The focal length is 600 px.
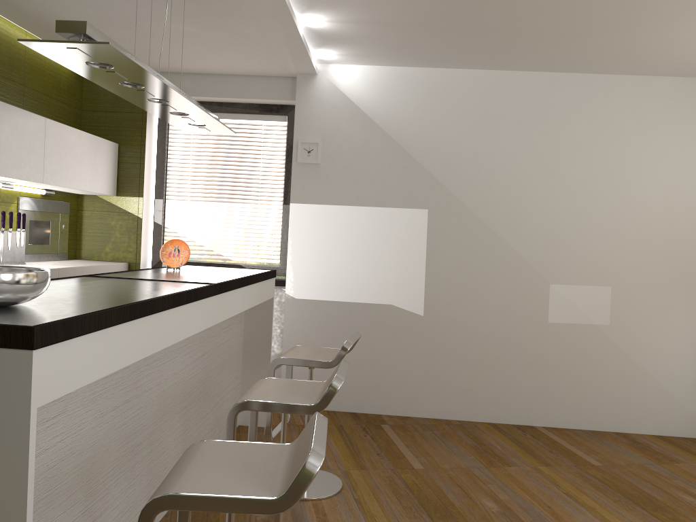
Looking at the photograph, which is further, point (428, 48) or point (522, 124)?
point (522, 124)

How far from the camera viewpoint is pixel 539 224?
4.68 m

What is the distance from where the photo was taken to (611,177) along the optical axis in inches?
182

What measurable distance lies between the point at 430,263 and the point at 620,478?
197 cm

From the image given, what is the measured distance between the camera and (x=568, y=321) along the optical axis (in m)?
4.69

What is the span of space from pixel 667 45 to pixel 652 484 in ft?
9.11

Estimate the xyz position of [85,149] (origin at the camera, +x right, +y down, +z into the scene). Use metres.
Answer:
(-1.94, -0.82, 4.47)

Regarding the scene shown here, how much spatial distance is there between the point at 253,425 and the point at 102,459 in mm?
678

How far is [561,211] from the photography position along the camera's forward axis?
467 centimetres

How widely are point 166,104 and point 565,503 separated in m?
2.97

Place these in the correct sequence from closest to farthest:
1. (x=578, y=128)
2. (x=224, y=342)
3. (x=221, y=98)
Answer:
(x=224, y=342), (x=578, y=128), (x=221, y=98)

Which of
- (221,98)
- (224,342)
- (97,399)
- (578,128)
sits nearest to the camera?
(97,399)

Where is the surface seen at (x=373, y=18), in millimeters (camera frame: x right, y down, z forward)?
(158, -1502, 3737)

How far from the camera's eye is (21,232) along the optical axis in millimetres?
4043

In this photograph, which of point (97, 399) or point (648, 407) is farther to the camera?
point (648, 407)

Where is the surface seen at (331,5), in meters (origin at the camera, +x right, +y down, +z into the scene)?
(-0.10, -1.51, 3.56)

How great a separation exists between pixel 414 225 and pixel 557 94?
4.85ft

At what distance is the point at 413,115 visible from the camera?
4.72 metres

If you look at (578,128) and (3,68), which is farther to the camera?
(578,128)

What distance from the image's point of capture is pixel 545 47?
4080 mm

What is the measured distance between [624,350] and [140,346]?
391 centimetres

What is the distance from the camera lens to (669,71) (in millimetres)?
4450

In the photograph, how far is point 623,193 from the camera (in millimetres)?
4630
